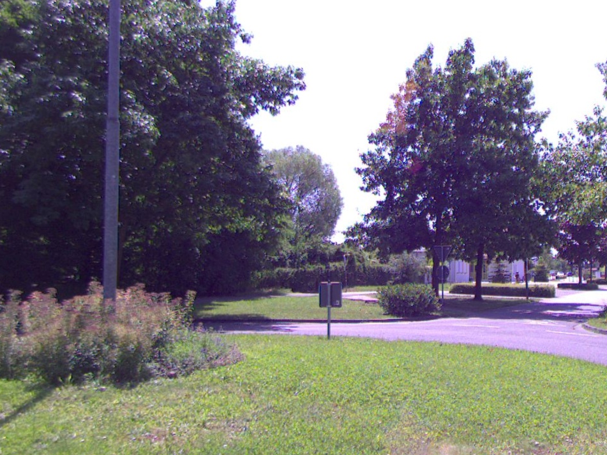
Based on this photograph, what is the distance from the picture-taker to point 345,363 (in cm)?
719

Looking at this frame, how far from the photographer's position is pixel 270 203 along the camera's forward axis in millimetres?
21184

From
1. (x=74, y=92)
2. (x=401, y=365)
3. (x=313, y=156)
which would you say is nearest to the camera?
(x=401, y=365)

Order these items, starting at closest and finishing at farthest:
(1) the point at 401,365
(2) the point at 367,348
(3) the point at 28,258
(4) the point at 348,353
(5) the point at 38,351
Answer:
(5) the point at 38,351 → (1) the point at 401,365 → (4) the point at 348,353 → (2) the point at 367,348 → (3) the point at 28,258

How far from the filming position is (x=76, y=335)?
6704 mm

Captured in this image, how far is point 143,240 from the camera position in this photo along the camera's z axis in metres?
30.3

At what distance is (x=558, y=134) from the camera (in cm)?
2679

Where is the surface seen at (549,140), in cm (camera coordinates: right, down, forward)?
(1031, -359, 2527)

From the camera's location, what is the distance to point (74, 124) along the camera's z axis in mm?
16435

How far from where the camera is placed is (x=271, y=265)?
4666 cm

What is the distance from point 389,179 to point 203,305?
12.9 meters

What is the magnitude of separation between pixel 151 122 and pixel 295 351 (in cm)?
1149

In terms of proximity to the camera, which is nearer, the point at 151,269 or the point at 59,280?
the point at 59,280

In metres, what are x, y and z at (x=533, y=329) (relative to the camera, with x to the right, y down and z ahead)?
(5.86, 2.49, 15.24)

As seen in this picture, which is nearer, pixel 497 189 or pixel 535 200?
pixel 497 189

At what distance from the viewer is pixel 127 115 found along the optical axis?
16987 millimetres

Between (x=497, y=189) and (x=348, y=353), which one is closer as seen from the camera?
(x=348, y=353)

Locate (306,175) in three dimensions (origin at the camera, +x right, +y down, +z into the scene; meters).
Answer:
(0.37, -4.17, 53.95)

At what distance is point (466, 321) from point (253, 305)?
925 cm

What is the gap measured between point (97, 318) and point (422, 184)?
1027 inches

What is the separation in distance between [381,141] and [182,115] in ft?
63.3

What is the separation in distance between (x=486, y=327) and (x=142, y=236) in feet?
62.5

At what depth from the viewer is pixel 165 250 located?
1224 inches
